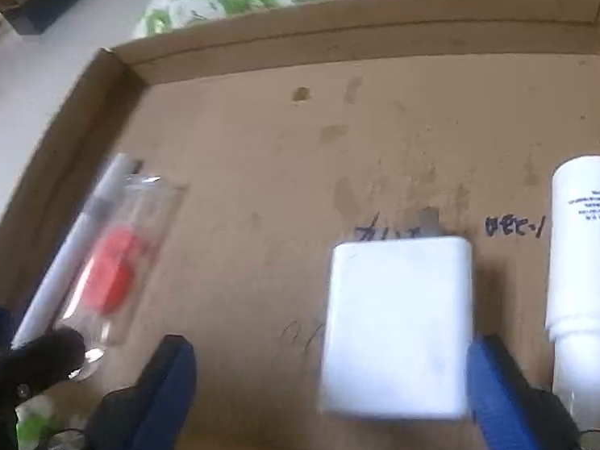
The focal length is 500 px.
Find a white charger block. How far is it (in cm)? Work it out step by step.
Pixel: (400, 327)
Opposite edges: (325, 328), (473, 328)
Size in the image = 473 - 325 = 148 px
Actual size ≈ 4.5 cm
Distance from the camera = focal length × actual size / size in the image = 500 × 4.5 / 148 = 15.2 cm
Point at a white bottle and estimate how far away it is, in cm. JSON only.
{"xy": [593, 270], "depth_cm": 13.1}
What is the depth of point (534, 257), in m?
0.165
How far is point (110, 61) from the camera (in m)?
0.290
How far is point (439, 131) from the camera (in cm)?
20.8
